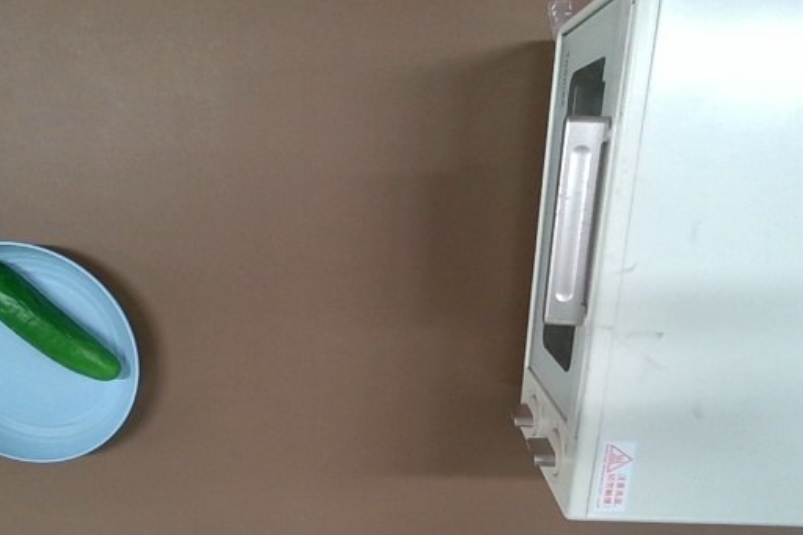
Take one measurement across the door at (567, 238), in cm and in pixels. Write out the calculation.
Real size ≈ 28.8 cm
Endpoints: (548, 393), (597, 5)
Size in the image = √((597 - 548)² + (393 - 5)²) = 391 px
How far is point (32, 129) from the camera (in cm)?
55.0
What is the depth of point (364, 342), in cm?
61.1
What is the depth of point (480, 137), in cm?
55.5
